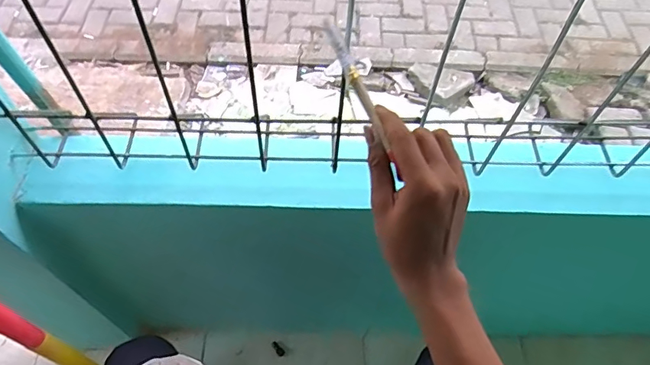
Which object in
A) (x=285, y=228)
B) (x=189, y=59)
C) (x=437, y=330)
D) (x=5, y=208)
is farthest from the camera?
(x=189, y=59)

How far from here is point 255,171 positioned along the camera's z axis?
0.678 meters

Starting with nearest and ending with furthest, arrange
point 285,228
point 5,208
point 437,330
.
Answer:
point 437,330 < point 5,208 < point 285,228

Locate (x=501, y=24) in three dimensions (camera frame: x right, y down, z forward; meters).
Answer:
(0.847, -0.762, 2.213)

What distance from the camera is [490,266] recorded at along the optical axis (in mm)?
1328

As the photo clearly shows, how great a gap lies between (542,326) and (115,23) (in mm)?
2091

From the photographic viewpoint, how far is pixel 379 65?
2.049 metres

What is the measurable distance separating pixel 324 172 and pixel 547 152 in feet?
1.200

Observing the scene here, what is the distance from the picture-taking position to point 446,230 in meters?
0.362

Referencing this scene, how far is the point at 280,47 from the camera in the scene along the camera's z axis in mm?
2065

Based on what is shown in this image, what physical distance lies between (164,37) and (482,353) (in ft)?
6.775

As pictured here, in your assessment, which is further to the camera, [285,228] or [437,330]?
[285,228]

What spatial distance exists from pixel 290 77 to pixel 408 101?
526mm

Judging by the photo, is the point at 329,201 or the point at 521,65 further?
the point at 521,65

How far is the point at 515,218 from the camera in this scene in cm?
130.2

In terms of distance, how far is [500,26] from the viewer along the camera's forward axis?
221.2 centimetres

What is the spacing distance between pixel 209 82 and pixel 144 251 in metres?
1.146

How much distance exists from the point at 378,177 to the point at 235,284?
0.848 m

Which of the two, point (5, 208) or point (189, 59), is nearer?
point (5, 208)

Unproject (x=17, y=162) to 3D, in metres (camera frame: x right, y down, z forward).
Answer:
(-0.444, -0.029, 0.666)

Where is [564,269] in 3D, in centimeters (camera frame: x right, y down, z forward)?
(64.9, 23.5, 124.7)

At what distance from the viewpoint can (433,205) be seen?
13.67 inches

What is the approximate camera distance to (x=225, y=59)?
2039mm
